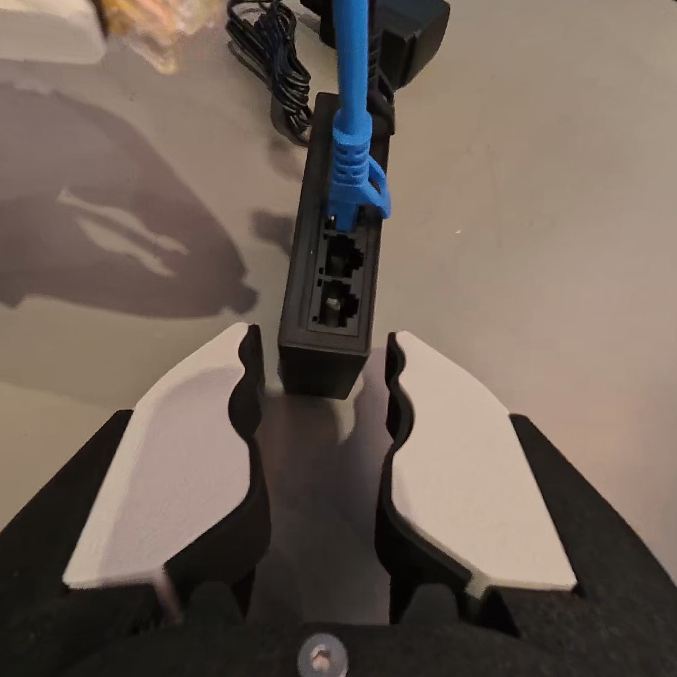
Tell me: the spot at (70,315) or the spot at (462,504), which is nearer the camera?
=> The closer one is the spot at (462,504).
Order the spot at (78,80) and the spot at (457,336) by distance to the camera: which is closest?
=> That's the spot at (457,336).
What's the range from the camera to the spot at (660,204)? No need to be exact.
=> About 21 cm.
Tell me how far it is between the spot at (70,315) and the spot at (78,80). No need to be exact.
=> I'd say 13 cm.
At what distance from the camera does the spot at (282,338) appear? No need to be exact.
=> Roughly 11 cm.
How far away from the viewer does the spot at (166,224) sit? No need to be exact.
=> It's 18 cm away.
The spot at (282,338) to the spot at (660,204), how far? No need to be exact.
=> They're about 21 cm apart.
